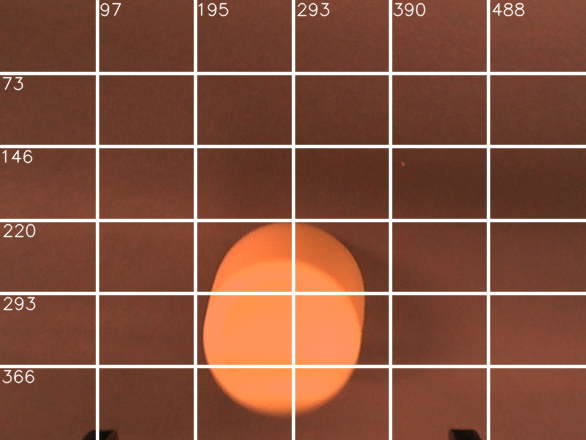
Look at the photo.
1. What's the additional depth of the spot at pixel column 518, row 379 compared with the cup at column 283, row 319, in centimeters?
9.0
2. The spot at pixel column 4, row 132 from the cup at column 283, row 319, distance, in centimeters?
18.4
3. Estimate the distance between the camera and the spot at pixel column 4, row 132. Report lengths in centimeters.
28.5
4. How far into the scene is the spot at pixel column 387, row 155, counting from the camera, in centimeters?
28.2
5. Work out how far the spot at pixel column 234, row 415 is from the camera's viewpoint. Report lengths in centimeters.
29.0
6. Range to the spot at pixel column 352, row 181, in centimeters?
28.3
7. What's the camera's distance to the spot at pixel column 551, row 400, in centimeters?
28.7
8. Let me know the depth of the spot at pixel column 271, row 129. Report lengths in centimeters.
28.2
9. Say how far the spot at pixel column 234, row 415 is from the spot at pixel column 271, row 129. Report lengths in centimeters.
14.9
